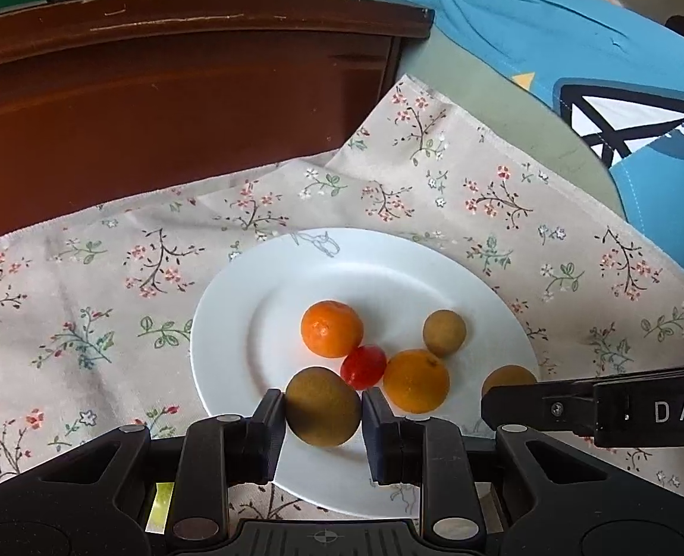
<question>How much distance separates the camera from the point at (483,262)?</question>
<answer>About 34.4 centimetres.</answer>
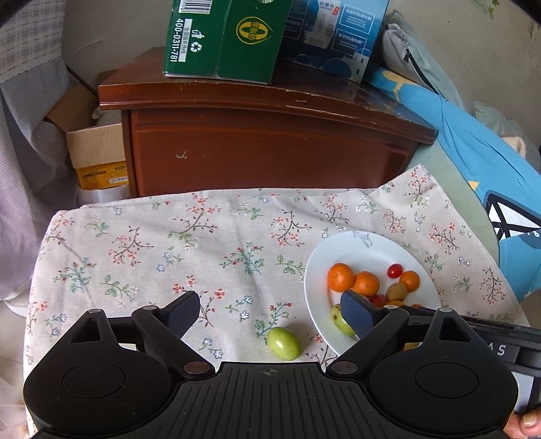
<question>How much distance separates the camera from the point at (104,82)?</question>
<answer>About 18.9 centimetres.</answer>
